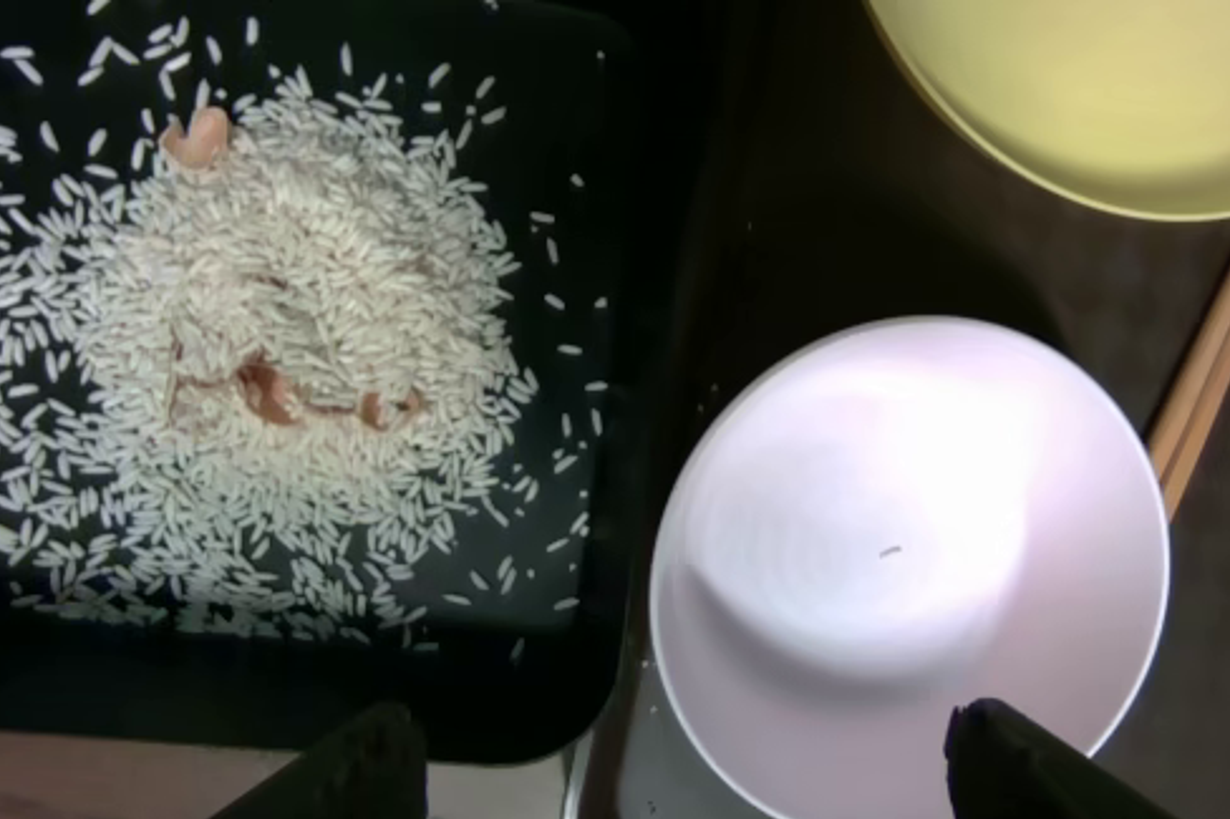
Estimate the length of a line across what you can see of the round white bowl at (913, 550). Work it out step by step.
Physical span ≈ 12.0 cm
Edge pixels: (675, 714), (1138, 436)
Span in the image = sqrt((1138 - 675)^2 + (714 - 436)^2) = 540 px
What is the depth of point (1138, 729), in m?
0.245
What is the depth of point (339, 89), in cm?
19.4
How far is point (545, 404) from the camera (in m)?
0.210
